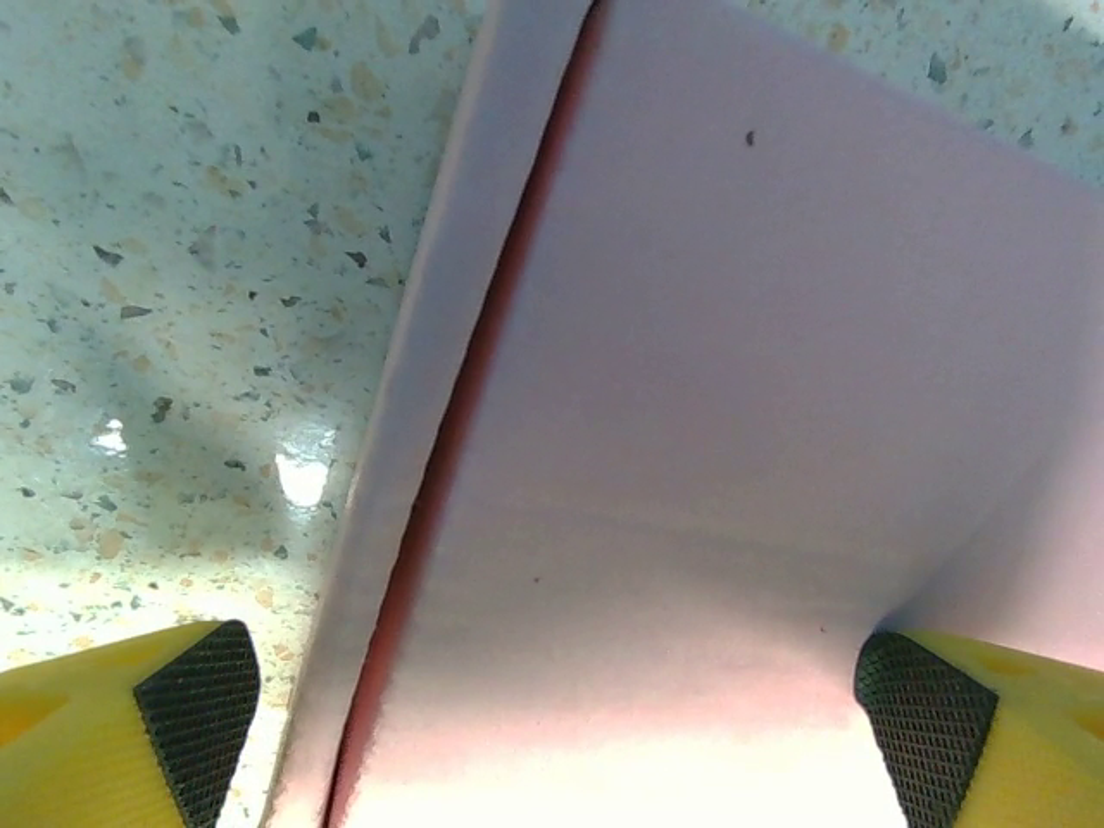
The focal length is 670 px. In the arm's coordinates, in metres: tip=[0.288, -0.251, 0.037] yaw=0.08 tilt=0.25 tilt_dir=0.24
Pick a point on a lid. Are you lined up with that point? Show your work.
Lid: at (742, 397)
Going straight down, the gripper lands at: (537, 588)
Gap right in the picture ≈ 0.033 m
Gap up in the picture ≈ 0.028 m
Picture right, in the arm's axes = (cos(yaw), sin(yaw)) = (cos(0.08), sin(0.08)) = (0.997, 0.080)
Picture up, in the arm's axes = (-sin(yaw), cos(yaw)) = (-0.080, 0.997)
Move = gap right × picture right + gap up × picture up = 0.033 × (0.997, 0.080) + 0.028 × (-0.080, 0.997) = (0.031, 0.031) m
Goal = tip + move = (0.288, -0.251) + (0.031, 0.031) = (0.319, -0.220) m
Length of the move = √(0.031² + 0.031²) = 0.044 m
Lined up (within 0.02 m)? 0.044 ≥ 0.02, so no
